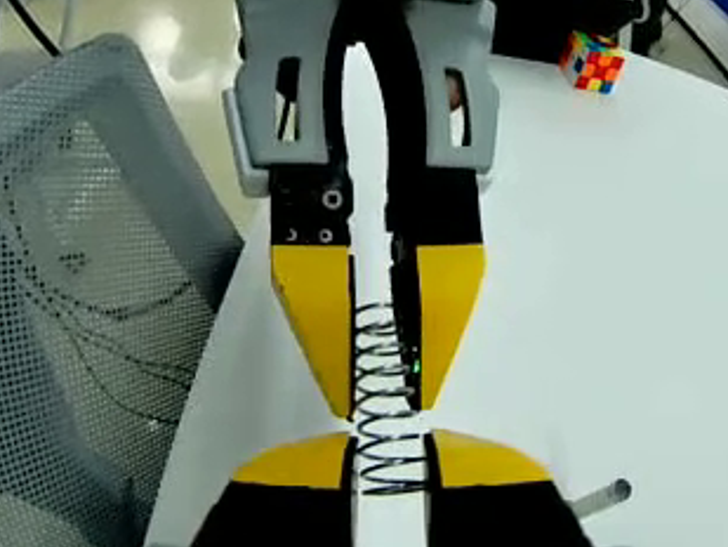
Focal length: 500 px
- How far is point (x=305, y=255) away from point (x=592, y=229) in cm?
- Around 33 cm, point to point.
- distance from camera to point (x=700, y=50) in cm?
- Looks like 298 cm.
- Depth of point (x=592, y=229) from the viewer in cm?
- It's 39 cm away.
